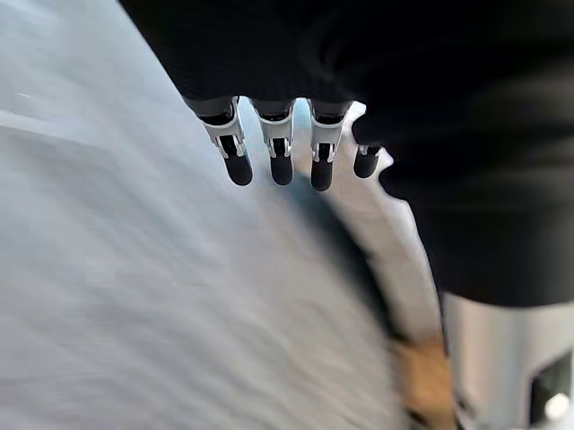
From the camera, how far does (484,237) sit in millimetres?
62

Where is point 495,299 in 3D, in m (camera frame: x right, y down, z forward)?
(0.051, 0.019, 0.069)

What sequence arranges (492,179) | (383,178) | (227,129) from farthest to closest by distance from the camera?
(227,129)
(383,178)
(492,179)

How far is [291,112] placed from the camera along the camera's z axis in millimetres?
150

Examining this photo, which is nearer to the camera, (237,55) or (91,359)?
(237,55)

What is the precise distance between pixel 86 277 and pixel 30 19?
0.566 feet

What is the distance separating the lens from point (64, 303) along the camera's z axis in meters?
0.155

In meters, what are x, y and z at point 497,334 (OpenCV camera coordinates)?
(0.057, 0.031, 0.076)

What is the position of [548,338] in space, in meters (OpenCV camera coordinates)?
(0.070, 0.032, 0.075)

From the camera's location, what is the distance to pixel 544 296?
0.063 meters

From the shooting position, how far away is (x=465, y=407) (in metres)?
0.098

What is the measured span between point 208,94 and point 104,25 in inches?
7.79

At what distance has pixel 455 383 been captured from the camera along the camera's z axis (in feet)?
0.322

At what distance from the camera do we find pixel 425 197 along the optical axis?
0.065 metres

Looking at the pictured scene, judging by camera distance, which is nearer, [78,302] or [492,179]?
[492,179]

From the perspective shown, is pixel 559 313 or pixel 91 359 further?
pixel 91 359

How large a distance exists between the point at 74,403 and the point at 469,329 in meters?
0.197

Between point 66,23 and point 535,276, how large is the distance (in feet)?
0.968

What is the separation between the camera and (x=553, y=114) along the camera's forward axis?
0.159 feet

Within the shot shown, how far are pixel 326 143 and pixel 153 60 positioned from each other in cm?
18.9

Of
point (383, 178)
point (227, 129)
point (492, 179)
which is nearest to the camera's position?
point (492, 179)

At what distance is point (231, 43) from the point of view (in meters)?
0.076

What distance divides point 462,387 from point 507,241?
0.217 ft
